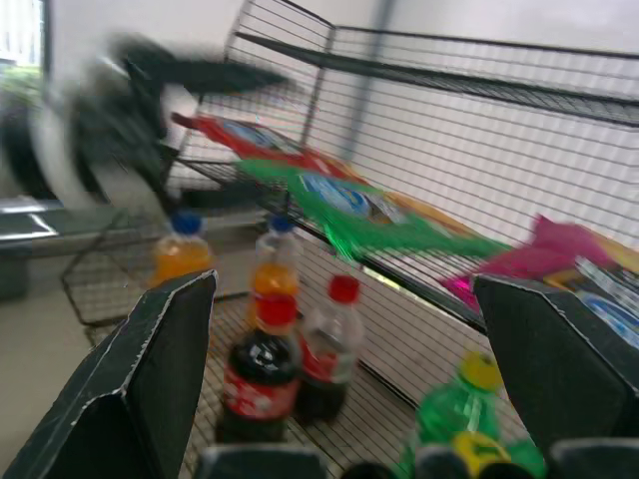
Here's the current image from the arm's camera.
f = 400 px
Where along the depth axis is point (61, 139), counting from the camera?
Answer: 191 mm
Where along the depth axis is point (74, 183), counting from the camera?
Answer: 199 mm
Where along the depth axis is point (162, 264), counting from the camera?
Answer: 399 mm
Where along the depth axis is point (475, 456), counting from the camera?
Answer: 213 mm
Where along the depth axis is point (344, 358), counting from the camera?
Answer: 370 mm
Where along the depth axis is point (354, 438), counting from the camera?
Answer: 399 mm
